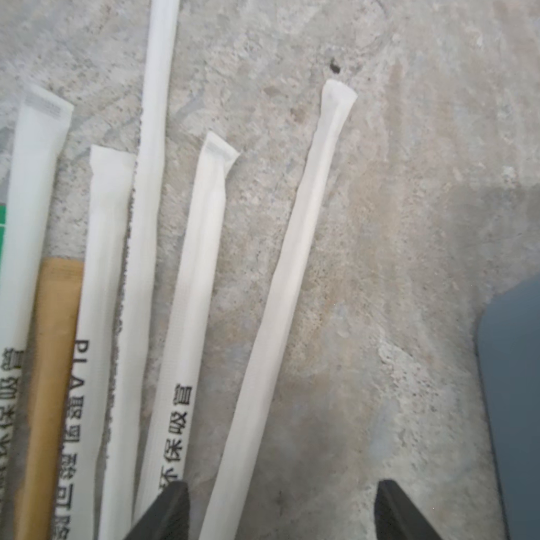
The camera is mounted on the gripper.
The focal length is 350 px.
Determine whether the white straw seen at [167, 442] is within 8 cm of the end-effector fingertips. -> yes
